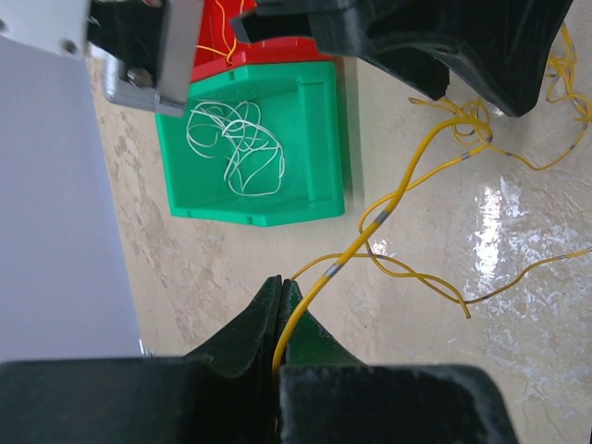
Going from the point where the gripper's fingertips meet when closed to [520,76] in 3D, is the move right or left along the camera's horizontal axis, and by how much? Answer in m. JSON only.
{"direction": "right", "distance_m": 0.097}

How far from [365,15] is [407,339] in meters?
0.283

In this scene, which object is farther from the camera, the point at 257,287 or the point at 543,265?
the point at 257,287

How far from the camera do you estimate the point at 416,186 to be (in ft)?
0.912

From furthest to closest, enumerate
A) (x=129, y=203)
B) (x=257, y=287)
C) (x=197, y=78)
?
1. (x=129, y=203)
2. (x=257, y=287)
3. (x=197, y=78)

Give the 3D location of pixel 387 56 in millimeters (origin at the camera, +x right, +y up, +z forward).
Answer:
(41, 81, 173)

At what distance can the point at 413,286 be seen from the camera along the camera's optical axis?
0.300 m

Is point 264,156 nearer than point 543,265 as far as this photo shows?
No

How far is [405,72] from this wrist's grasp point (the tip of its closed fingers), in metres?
0.124

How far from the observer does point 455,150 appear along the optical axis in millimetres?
254

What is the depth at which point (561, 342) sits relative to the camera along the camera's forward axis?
23.8cm

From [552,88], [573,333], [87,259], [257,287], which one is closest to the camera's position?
[552,88]

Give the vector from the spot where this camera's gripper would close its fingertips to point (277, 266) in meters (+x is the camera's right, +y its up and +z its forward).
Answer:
(-0.019, -0.022, 0.254)

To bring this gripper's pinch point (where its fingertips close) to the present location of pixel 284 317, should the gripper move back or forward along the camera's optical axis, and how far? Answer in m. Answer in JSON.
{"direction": "back", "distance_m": 0.048}

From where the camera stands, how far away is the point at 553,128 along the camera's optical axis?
0.703ft

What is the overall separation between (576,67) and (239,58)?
0.693 feet

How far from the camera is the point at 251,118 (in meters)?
0.367

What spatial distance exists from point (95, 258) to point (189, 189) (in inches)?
16.77

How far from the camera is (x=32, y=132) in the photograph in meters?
0.591

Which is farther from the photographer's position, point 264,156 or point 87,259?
point 87,259

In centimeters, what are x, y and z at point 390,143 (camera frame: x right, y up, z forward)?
(7.0, 6.4, 28.4)

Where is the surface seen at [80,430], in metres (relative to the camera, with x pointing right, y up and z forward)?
(-0.019, -0.017, 0.030)

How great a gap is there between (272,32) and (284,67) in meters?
0.121

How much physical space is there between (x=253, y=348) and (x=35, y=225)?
2.259 feet

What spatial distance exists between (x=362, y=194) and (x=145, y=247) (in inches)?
17.33

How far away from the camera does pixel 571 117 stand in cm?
20.8

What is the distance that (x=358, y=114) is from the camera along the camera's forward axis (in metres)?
0.297
